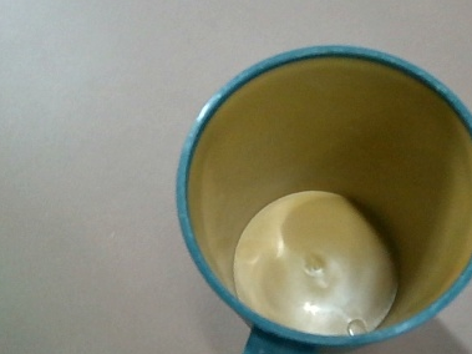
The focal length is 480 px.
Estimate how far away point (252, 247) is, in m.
0.189
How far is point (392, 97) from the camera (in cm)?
13.3
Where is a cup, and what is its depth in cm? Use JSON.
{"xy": [335, 177], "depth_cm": 18.2}
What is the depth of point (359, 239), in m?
0.191
